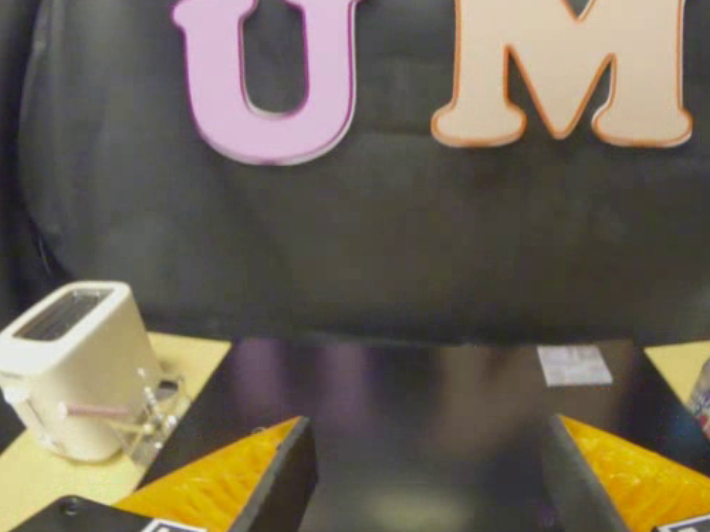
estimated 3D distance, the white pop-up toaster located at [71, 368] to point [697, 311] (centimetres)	83.0
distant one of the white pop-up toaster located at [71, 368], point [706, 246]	point [706, 246]
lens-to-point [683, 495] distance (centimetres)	7.5
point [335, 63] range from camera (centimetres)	51.9
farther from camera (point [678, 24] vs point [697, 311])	point [697, 311]
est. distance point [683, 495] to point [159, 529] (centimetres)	11.4
